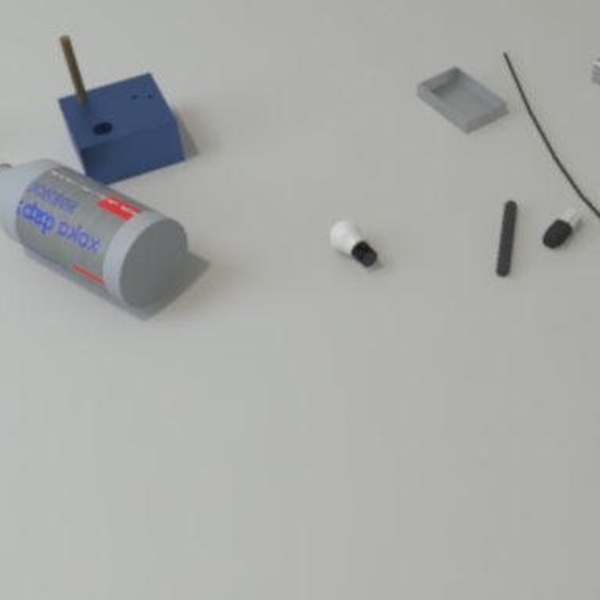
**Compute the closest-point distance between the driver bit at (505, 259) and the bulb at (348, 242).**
approximately 8.1 cm

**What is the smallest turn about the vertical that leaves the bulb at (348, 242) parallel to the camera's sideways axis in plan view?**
approximately 56°

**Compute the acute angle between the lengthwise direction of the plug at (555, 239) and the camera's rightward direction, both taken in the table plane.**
approximately 49°

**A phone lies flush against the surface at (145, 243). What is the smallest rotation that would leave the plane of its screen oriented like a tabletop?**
approximately 90°

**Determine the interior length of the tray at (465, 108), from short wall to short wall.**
approximately 6.0 cm

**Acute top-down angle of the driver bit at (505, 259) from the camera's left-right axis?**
approximately 77°

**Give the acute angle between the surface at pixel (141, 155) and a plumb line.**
approximately 0°

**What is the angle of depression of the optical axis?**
approximately 48°

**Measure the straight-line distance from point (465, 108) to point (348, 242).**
approximately 19.2 cm

